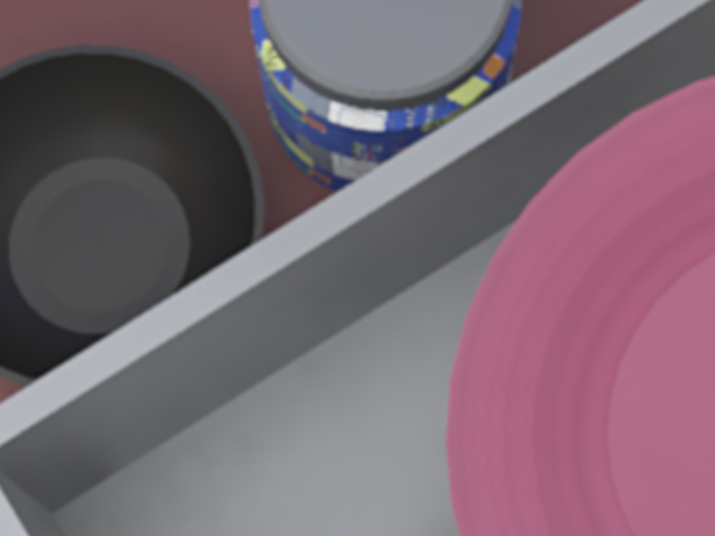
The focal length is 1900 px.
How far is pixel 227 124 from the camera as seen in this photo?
63.7cm

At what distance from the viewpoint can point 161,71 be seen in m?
0.643

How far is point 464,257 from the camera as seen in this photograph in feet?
2.169

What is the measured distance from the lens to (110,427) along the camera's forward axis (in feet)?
1.917

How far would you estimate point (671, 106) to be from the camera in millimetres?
525

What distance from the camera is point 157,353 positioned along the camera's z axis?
541 millimetres
